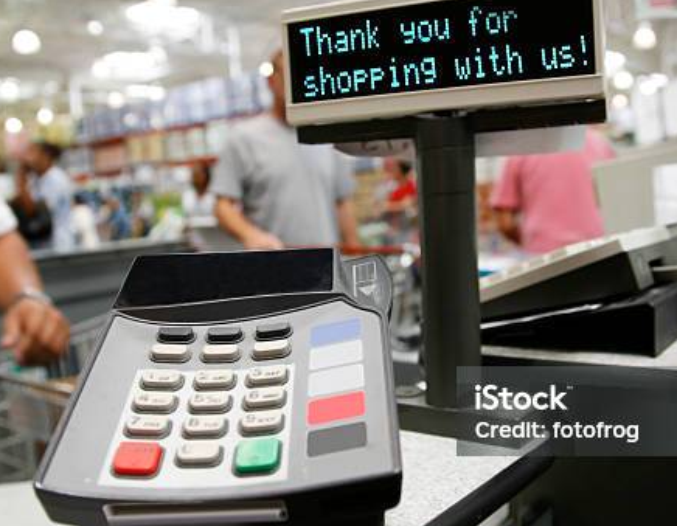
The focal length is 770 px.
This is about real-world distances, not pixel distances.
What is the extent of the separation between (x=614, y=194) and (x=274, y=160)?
4.58ft

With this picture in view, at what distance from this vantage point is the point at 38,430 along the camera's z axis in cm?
199

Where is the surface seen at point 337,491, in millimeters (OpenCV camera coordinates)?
(0, 131, 437)

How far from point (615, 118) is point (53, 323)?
342 inches

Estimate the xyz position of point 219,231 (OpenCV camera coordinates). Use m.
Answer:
(-0.43, -0.11, 2.79)

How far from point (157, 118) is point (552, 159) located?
696 cm

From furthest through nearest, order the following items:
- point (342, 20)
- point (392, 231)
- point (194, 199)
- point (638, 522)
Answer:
point (194, 199) → point (392, 231) → point (638, 522) → point (342, 20)

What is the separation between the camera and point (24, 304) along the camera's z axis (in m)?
1.44

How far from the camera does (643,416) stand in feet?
2.74

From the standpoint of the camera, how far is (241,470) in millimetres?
455

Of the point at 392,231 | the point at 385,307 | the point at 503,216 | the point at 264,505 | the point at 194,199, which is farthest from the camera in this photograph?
the point at 194,199

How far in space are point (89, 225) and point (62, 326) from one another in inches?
213

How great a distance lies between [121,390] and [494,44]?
18.0 inches

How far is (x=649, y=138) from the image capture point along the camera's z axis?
1.98 metres

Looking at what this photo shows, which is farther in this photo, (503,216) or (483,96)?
(503,216)

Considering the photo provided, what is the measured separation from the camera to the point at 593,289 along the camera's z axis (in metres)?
0.90

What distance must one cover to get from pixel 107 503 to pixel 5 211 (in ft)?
4.57

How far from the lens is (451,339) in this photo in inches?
30.7

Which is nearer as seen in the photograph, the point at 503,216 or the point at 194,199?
the point at 503,216

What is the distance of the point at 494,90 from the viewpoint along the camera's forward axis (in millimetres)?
729

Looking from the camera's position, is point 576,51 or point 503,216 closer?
point 576,51

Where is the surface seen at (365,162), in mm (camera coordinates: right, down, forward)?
(239, -874, 6701)

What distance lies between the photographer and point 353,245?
3.03 m
